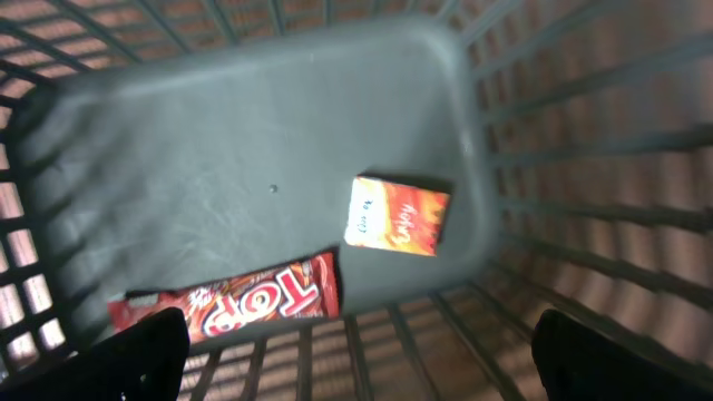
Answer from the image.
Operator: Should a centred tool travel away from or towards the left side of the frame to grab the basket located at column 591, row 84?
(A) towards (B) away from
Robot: (B) away from
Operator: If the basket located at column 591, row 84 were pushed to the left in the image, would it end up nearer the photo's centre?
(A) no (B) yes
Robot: (B) yes
